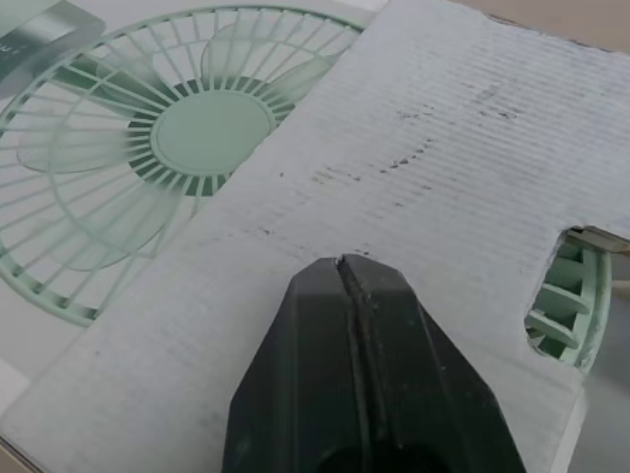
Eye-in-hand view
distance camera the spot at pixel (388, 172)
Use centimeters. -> Roughly 12.4 cm.
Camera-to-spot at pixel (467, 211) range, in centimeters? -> Roughly 11.5 cm.
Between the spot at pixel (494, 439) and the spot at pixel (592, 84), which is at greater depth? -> The spot at pixel (592, 84).
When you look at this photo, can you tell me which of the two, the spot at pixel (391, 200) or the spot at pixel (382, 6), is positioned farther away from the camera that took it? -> The spot at pixel (382, 6).
